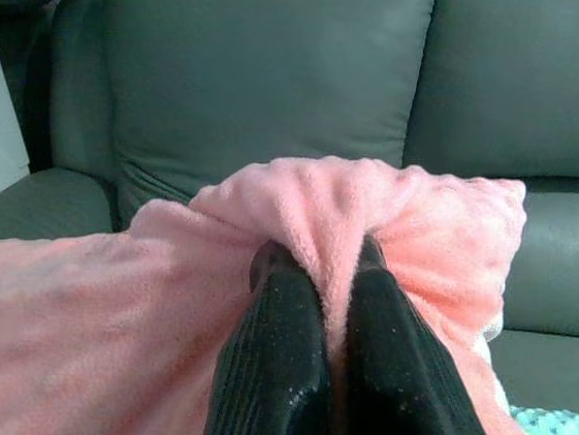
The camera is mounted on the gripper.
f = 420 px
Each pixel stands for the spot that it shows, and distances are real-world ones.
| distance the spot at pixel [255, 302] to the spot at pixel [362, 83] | 60cm |
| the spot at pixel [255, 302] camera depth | 7cm |
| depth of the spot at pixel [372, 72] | 62cm |
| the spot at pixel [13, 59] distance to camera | 78cm |
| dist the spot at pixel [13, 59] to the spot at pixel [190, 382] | 91cm |
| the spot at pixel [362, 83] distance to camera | 62cm |
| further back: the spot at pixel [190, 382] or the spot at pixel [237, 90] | the spot at pixel [237, 90] |
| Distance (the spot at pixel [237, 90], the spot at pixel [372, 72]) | 20cm |
